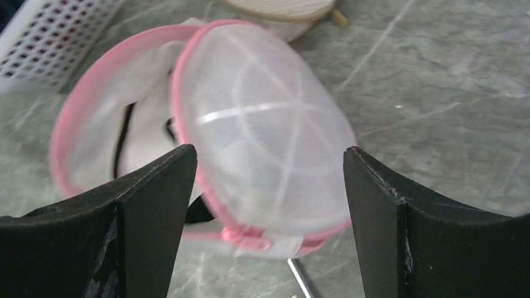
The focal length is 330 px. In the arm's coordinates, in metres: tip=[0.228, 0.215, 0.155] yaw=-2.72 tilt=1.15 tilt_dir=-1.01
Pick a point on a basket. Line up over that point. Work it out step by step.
Basket: pixel (33, 57)
Where the gripper would land: (300, 165)
Gap right in the image ≈ -0.268 m
Gap up in the image ≈ 0.113 m
Image right, in the arm's axes = (cos(yaw), sin(yaw)) = (cos(-2.72), sin(-2.72)) = (-0.912, -0.409)
Image up, in the arm's axes = (-sin(yaw), cos(yaw)) = (0.409, -0.912)
Move = gap right × image right + gap up × image up = -0.268 × (-0.912, -0.409) + 0.113 × (0.409, -0.912) = (0.291, 0.007) m
Target = tip + move = (0.228, 0.215) + (0.291, 0.007) = (0.519, 0.222) m
Distance to move = √(0.291² + 0.007²) = 0.291 m
Lined up already (within 0.02 m)? 0.291 ≥ 0.02, so no
